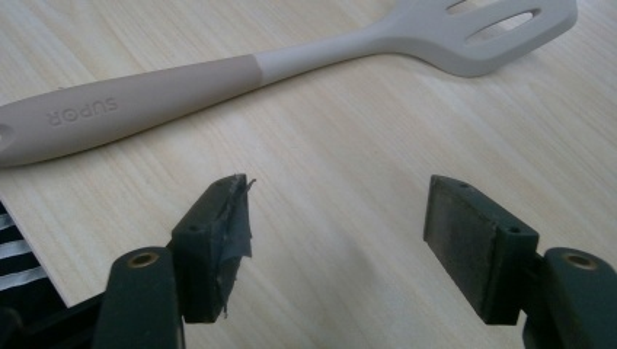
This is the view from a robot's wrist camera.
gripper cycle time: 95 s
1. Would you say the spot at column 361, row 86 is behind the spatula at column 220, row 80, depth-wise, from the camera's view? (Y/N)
Y
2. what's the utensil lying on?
a light wood-grain surface
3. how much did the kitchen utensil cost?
Can't tell the price from the photo.
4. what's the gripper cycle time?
95 s
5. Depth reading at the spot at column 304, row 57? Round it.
~17 cm
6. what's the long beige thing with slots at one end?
a slotted spatula
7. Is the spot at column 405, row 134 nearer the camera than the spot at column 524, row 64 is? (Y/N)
Y
